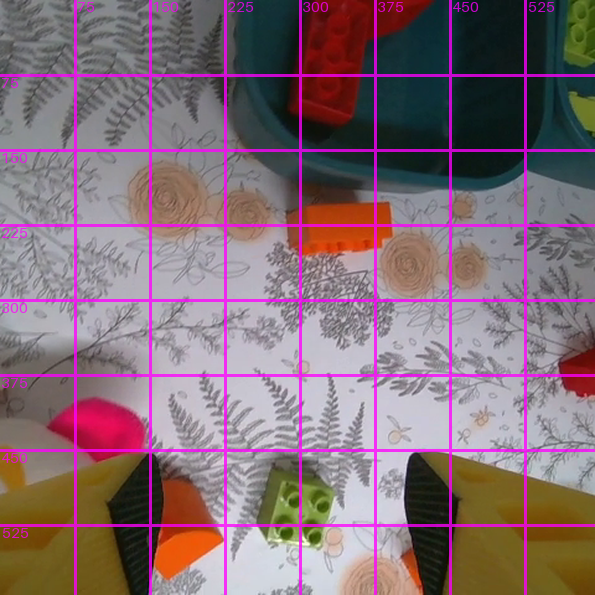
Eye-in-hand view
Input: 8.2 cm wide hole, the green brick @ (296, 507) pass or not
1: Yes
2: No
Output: 1
